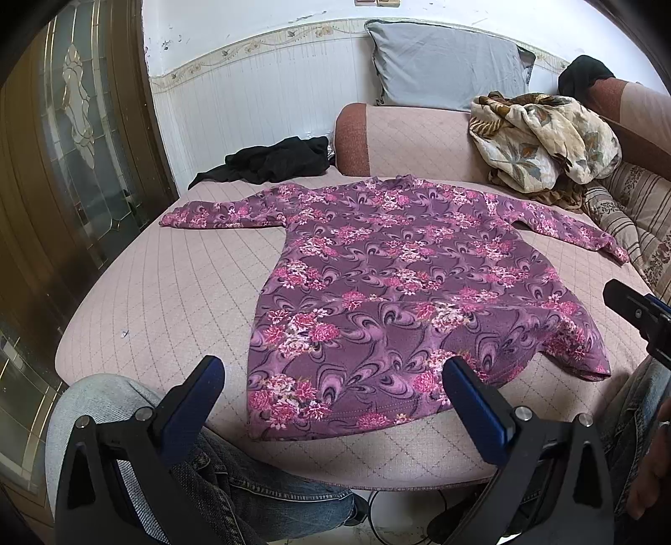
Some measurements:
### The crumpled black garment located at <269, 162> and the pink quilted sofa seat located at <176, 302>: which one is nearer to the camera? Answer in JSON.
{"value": "pink quilted sofa seat"}

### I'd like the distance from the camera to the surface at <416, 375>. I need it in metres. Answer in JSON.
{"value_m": 0.207}

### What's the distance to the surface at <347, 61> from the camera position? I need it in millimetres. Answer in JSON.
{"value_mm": 720}

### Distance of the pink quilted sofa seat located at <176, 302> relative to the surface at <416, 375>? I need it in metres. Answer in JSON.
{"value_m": 0.343}

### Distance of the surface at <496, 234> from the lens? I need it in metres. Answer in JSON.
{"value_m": 0.392}

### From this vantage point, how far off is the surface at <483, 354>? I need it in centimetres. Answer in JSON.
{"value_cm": 20.7}

